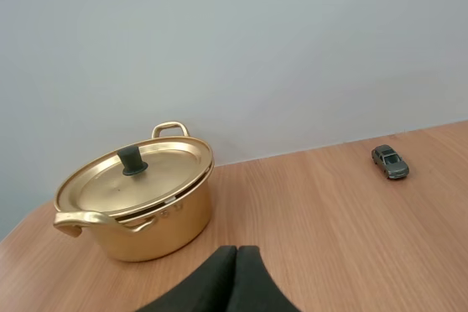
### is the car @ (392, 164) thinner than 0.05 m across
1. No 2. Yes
2

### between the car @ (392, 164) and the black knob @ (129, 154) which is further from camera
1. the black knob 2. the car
2

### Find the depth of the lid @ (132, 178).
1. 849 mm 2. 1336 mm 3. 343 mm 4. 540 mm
3

